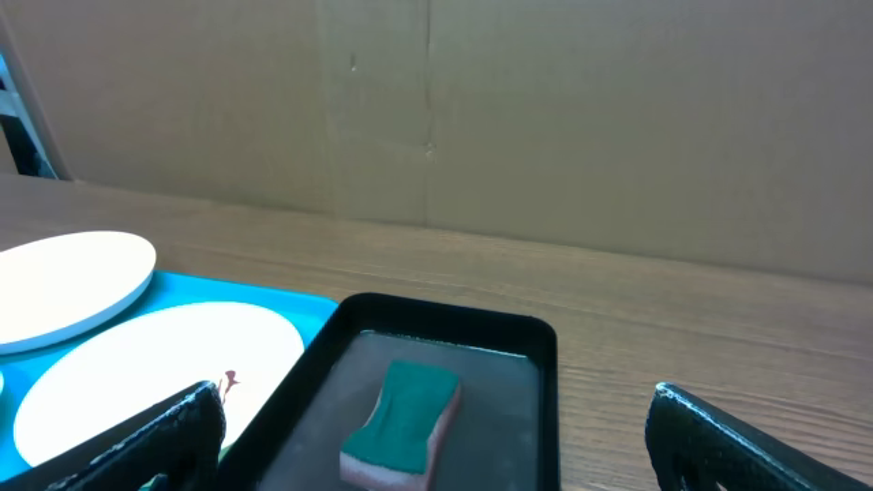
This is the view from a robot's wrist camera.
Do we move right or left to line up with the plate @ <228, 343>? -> Left.
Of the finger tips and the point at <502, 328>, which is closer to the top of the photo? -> The point at <502, 328>.
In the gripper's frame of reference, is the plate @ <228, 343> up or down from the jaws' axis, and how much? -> Down 166 mm.
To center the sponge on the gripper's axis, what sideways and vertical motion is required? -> Left 27 mm, down 153 mm.
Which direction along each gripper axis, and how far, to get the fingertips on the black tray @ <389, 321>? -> Left 42 mm, down 163 mm, forward 270 mm.
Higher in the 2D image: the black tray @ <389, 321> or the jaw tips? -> The black tray @ <389, 321>.
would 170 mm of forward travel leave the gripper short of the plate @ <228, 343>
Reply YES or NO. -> YES.
